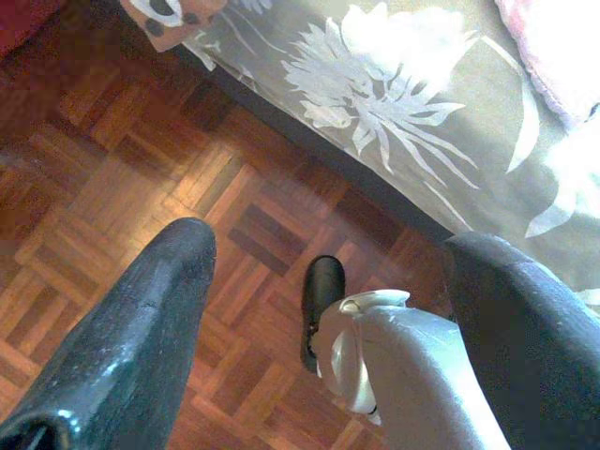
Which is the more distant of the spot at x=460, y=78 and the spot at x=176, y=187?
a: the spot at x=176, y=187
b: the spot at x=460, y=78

a

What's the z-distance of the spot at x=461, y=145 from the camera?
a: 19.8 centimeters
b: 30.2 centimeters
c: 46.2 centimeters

b

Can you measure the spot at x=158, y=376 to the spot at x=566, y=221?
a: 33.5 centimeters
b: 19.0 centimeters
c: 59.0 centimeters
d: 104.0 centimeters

a

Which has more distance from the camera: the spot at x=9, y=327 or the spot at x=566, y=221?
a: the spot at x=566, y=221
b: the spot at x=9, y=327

b

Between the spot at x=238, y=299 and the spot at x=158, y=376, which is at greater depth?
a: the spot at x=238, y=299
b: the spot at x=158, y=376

a

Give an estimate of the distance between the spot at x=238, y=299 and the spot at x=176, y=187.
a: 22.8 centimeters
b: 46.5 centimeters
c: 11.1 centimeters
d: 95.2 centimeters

a

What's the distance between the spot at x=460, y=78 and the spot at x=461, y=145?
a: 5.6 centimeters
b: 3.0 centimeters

a

